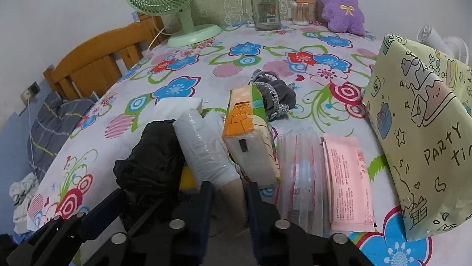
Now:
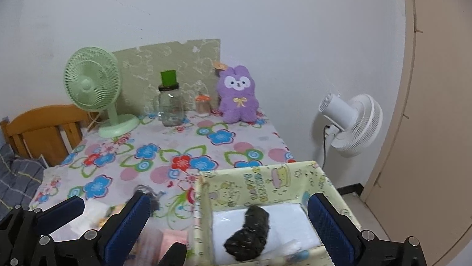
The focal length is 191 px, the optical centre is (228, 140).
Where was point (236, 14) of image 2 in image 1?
out of view
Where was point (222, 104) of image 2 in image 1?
[326, 10]
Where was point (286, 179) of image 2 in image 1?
[454, 80]
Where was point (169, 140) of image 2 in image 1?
[272, 40]
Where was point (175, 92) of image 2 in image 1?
out of view
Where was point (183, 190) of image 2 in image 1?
[322, 85]
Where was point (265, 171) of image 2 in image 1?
[443, 59]
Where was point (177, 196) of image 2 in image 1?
[317, 91]
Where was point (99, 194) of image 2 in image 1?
[180, 97]
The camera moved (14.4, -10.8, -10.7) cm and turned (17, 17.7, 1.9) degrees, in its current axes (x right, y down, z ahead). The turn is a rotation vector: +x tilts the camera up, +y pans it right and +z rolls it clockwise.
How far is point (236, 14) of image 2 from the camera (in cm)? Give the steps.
Match in image 1: out of view, so can't triangulate
Depth by eye: about 60.0 cm
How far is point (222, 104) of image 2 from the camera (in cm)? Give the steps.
Match in image 1: (326, 10)
Lens distortion: too large to triangulate
Depth by eye: about 65.5 cm
